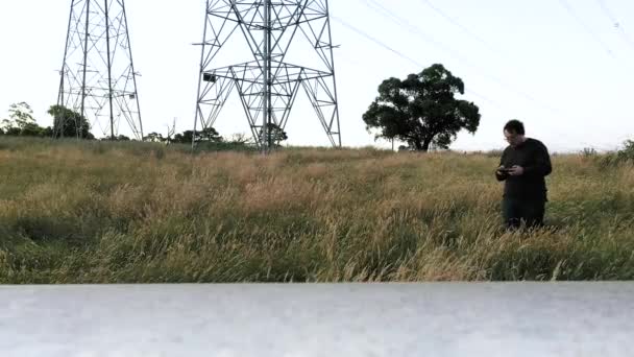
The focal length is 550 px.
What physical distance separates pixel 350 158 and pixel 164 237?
12959 millimetres

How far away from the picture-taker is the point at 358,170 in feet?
39.7

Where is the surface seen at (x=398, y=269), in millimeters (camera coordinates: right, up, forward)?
(546, -609, 3666)

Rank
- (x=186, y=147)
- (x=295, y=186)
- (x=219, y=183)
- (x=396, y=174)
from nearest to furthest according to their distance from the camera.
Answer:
(x=295, y=186)
(x=219, y=183)
(x=396, y=174)
(x=186, y=147)

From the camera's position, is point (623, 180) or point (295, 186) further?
point (623, 180)

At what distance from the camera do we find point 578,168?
12.7 meters

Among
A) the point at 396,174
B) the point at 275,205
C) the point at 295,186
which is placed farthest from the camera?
the point at 396,174

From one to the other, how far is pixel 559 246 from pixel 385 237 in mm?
1386

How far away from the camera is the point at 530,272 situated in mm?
4047

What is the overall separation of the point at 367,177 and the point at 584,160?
7148mm

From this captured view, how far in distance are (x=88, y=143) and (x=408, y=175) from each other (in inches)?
546

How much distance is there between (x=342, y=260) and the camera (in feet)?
13.3

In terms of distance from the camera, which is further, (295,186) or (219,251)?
(295,186)

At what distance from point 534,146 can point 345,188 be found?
3.06 meters

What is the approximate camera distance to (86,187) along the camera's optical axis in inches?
323

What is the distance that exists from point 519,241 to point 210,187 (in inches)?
181

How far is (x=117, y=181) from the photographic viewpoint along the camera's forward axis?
363 inches

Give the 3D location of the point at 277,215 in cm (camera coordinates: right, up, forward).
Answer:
(-41, -39, 578)

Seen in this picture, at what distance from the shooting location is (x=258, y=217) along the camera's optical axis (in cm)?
572

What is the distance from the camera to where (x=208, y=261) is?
4.02 m

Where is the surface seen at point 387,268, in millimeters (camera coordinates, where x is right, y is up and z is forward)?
(496, -636, 3869)

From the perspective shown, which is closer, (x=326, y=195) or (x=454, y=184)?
(x=326, y=195)

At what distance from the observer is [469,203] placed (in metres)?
6.96
